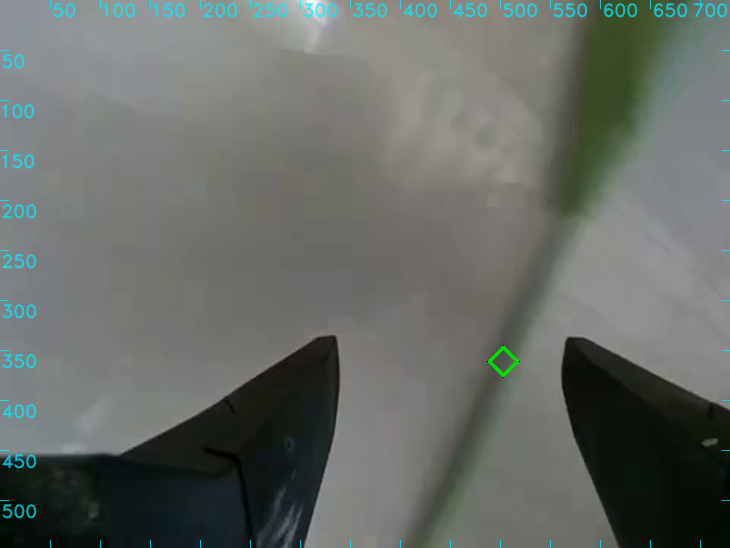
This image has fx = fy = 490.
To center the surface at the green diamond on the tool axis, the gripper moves 14mm to the right and 11mm down.
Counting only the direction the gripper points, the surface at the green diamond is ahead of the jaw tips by 18mm.
